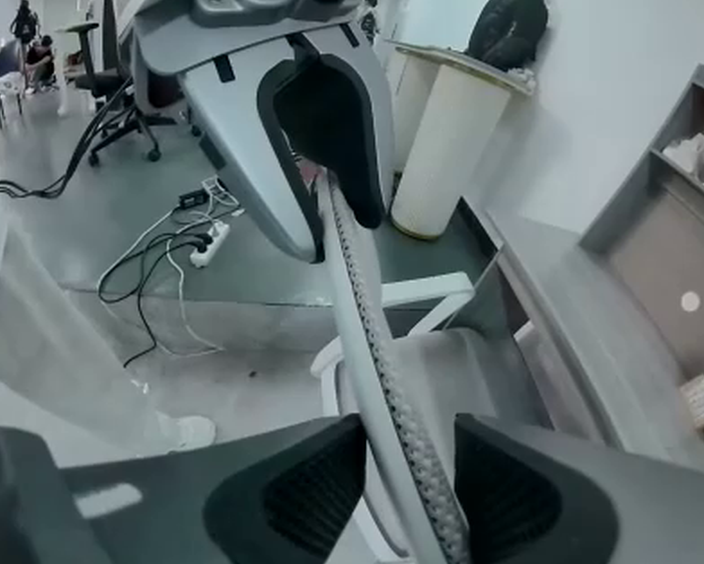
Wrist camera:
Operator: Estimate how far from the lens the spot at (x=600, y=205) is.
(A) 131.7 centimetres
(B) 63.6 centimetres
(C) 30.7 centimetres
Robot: (B)
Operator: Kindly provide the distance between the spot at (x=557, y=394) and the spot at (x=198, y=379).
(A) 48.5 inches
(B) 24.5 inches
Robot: (A)
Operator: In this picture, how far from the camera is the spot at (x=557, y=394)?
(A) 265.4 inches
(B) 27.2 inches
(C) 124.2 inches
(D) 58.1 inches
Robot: (B)
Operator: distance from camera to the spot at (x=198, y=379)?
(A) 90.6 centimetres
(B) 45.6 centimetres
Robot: (A)
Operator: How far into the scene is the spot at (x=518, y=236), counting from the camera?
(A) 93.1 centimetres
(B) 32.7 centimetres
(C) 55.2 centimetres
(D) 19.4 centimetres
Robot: (C)
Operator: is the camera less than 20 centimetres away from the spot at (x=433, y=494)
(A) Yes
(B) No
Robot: (A)
